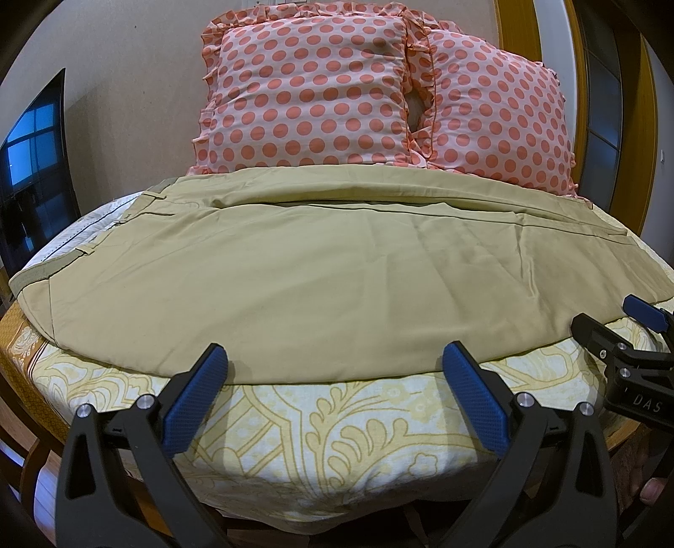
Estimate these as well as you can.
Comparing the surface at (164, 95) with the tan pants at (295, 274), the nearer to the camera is the tan pants at (295, 274).
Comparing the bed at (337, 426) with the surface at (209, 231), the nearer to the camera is the bed at (337, 426).
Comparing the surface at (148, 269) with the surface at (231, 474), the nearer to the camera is the surface at (231, 474).
